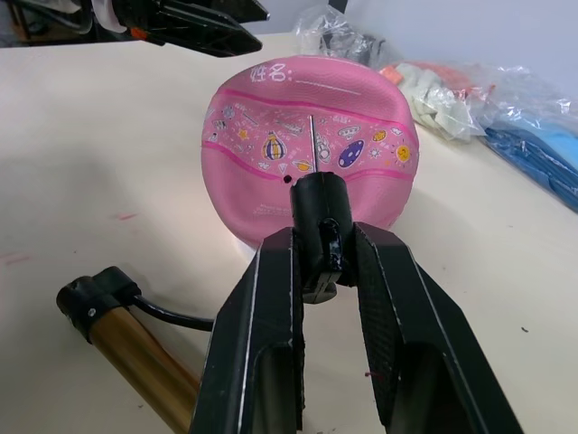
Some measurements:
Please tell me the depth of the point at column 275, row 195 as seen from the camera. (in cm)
27cm
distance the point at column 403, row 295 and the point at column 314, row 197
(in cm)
4cm
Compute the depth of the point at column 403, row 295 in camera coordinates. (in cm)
7cm
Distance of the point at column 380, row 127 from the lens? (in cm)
25cm
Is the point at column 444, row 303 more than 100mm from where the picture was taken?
No
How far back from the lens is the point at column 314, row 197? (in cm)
10cm
